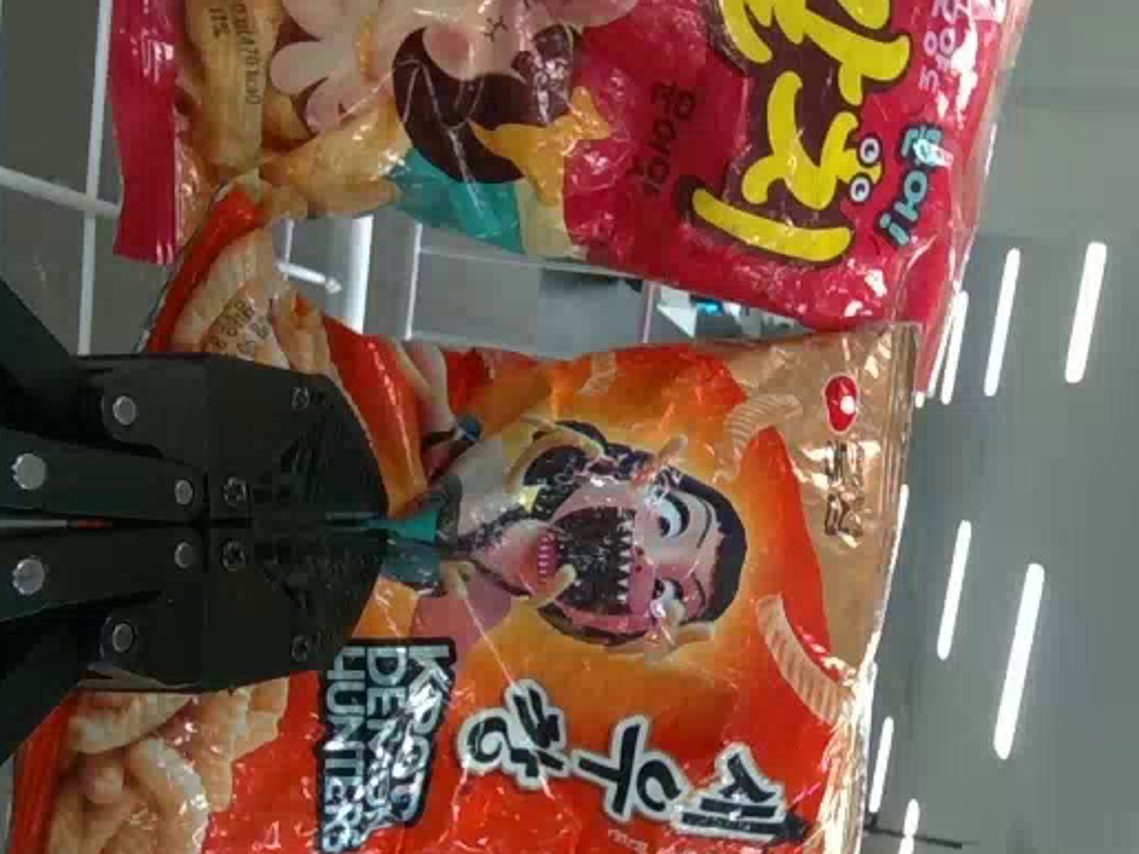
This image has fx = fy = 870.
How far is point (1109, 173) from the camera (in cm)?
143.0
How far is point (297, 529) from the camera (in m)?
0.154
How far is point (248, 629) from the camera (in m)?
0.141
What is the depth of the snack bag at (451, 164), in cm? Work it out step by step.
Real size ≈ 21.1 cm
Opposite edges: (124, 164), (985, 164)
Size in the image = 985 - 124 = 861 px
Depth = focal length * real size / size in the image = 870 * 21.1 / 861 = 21.3 cm
